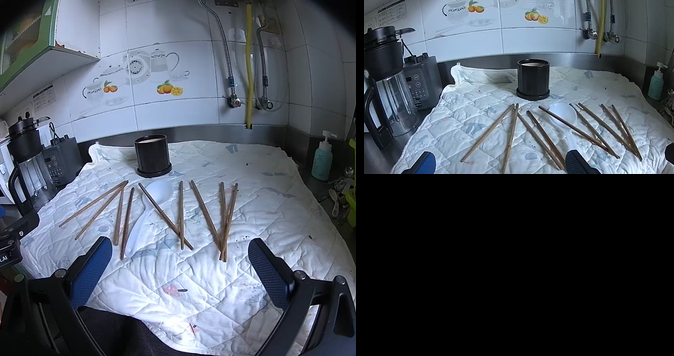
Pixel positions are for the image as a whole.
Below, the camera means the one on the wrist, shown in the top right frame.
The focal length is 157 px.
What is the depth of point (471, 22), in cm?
56.4
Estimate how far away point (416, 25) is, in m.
0.55
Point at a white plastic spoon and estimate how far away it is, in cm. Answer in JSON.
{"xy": [563, 113], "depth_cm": 38.3}
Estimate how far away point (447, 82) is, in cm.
65.0
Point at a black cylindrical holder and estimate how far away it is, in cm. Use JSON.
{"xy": [533, 79], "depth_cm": 45.8}
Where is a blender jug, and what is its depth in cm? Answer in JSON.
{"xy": [384, 87], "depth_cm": 32.6}
